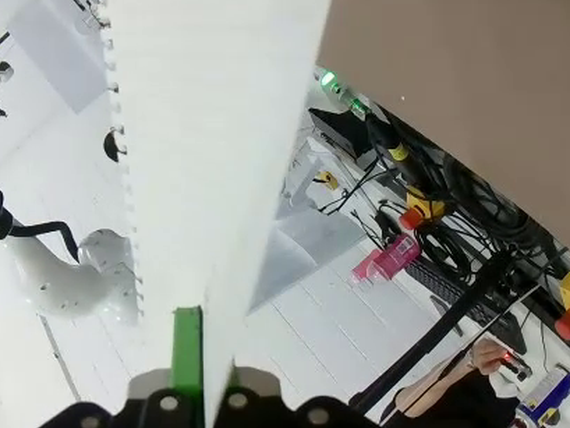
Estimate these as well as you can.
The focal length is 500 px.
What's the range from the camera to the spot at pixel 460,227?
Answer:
Approximately 37.5 inches
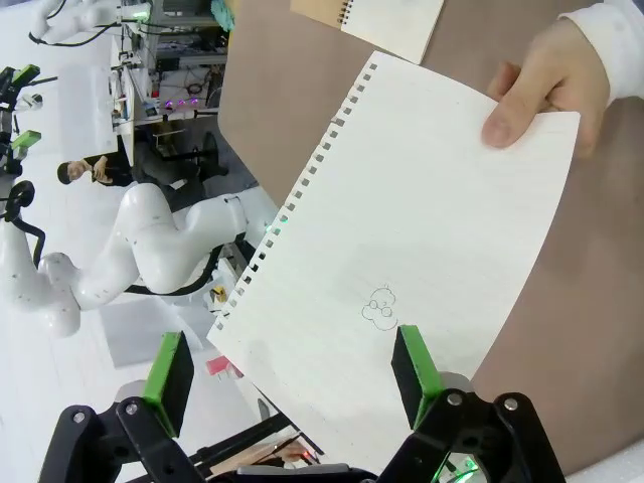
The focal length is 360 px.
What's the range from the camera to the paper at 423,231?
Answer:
Approximately 7.3 inches
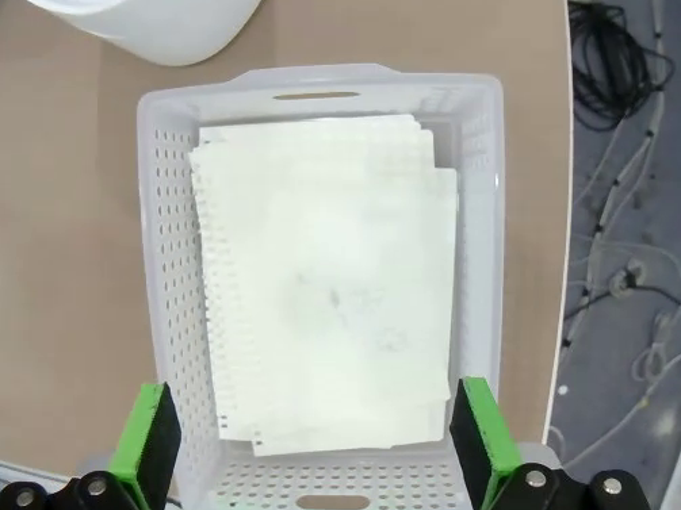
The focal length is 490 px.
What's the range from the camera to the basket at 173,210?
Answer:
Approximately 12.3 inches
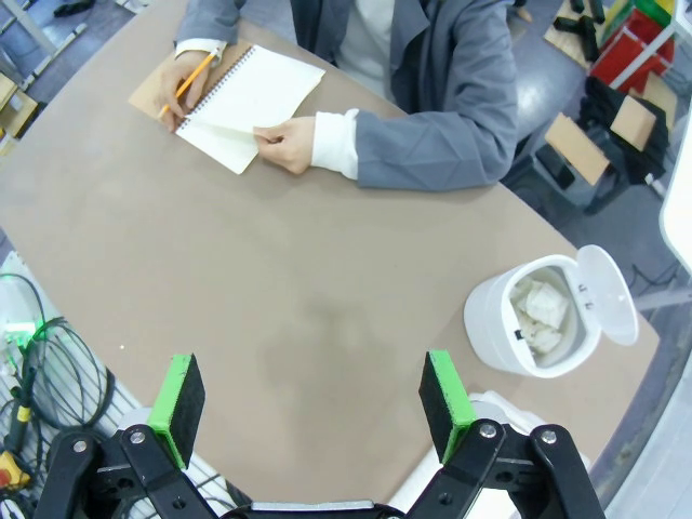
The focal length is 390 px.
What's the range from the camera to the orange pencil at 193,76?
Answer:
Approximately 20.8 inches
